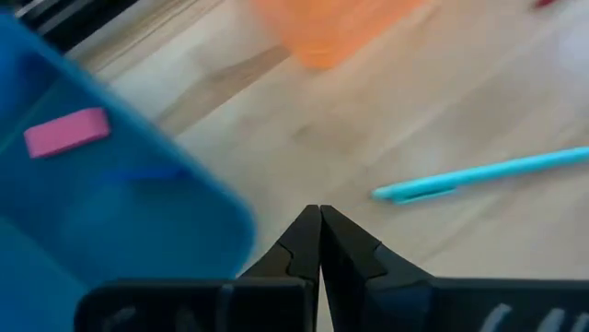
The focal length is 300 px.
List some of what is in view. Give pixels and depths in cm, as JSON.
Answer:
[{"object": "pink eraser", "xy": [66, 131], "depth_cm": 18.5}]

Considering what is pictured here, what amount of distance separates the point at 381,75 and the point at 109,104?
17.5 cm

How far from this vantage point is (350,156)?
0.18 meters

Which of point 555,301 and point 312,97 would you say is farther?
point 312,97

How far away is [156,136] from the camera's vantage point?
0.19 metres

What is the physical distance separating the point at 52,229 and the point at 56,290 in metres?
0.04

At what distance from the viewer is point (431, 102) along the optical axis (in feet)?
0.60

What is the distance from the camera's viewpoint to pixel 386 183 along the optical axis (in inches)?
7.08

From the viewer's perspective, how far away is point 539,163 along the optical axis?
6.98 inches

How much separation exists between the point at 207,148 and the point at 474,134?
16.4 centimetres

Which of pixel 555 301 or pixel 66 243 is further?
pixel 66 243

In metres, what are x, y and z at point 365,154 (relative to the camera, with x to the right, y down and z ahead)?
(0.042, -0.009, 0.182)

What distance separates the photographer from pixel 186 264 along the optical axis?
0.18 meters

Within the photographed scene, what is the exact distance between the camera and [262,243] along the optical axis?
7.04 inches

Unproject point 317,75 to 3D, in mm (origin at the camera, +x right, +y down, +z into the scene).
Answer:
(13, -59, 189)

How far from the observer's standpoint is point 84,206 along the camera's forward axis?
18.7cm

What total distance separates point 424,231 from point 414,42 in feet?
0.39
